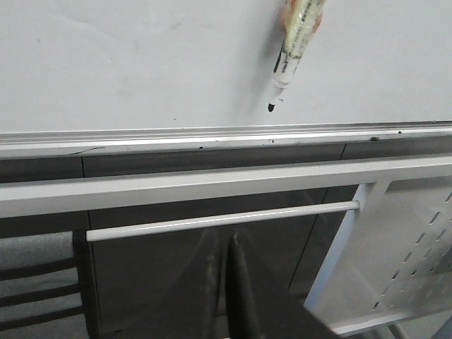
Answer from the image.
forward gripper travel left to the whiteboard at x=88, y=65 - 13.2 cm
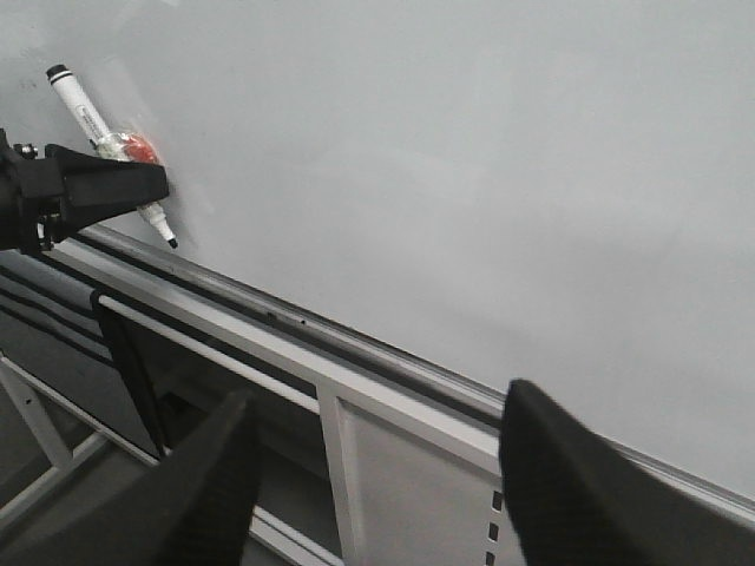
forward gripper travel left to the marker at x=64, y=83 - 32.6 cm
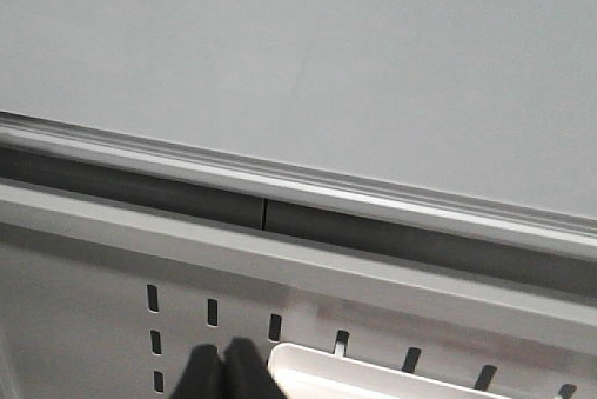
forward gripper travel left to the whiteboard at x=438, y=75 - 13.9 cm
